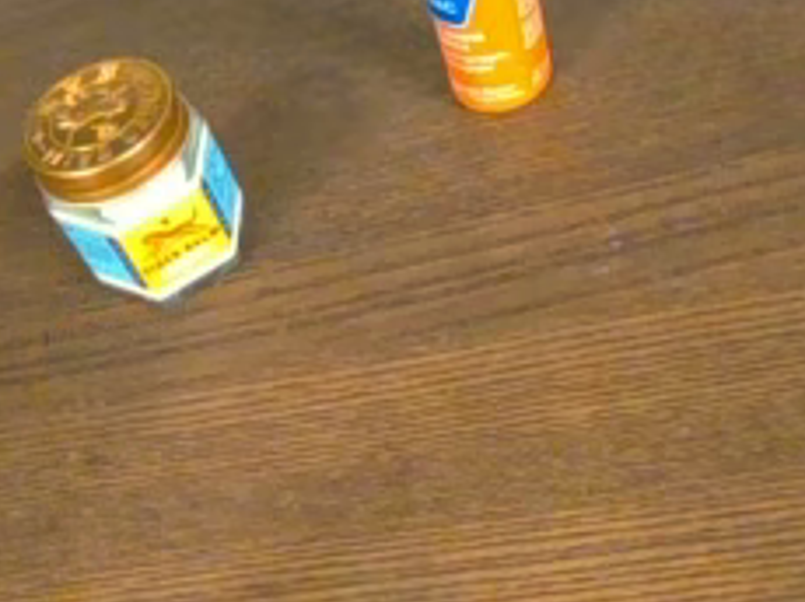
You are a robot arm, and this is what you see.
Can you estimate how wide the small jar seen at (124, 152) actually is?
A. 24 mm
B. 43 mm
B.
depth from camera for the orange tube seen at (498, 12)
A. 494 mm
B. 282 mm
B.
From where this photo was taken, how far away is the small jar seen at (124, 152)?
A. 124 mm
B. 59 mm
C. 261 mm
C.
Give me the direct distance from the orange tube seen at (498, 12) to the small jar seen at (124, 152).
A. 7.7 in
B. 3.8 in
B.
